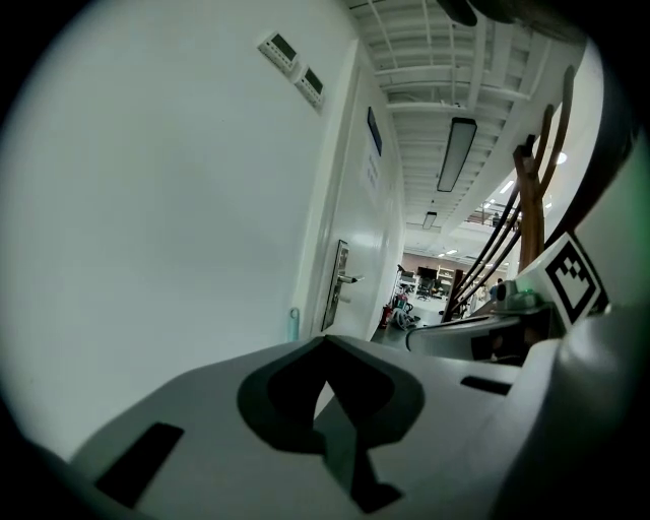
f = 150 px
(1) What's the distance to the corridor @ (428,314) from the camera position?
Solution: 321 cm
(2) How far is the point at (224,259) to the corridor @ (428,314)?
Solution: 419 cm
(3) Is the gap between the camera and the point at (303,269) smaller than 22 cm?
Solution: no
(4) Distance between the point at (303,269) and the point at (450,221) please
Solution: 431 cm
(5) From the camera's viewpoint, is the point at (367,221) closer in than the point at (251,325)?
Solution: no
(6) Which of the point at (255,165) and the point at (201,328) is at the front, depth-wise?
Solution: the point at (201,328)
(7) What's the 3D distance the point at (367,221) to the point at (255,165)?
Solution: 62 cm
